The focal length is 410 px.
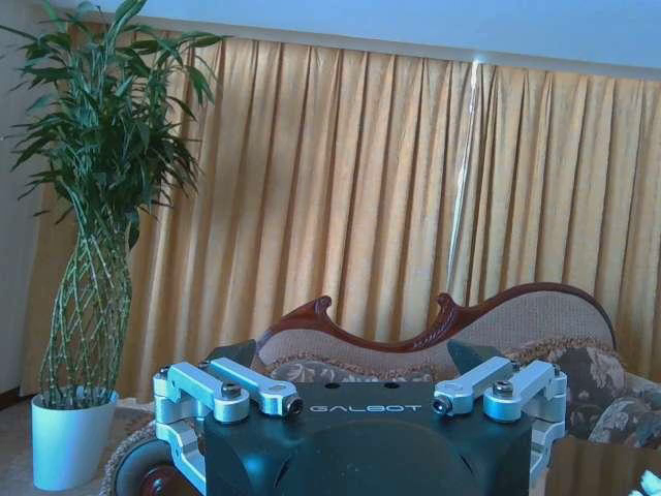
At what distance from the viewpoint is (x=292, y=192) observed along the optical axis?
2490 mm

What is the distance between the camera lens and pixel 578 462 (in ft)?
2.02

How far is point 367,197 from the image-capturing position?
2458 mm

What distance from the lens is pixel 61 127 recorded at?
166.2 cm

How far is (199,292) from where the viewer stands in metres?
2.47

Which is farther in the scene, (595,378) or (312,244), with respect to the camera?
(312,244)

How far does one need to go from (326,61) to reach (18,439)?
8.720ft

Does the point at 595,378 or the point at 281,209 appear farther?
the point at 281,209

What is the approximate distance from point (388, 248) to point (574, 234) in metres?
1.15

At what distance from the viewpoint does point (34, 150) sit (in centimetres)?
166.7

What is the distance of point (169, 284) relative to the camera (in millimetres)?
2479

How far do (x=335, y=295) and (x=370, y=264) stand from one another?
28.0 cm

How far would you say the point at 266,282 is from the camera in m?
2.49

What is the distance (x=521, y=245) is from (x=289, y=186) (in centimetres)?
146.1

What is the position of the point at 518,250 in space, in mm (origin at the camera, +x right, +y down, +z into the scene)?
(1148, -14, 2484)

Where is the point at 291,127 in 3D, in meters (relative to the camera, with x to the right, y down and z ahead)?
(-0.244, -0.766, 2.488)
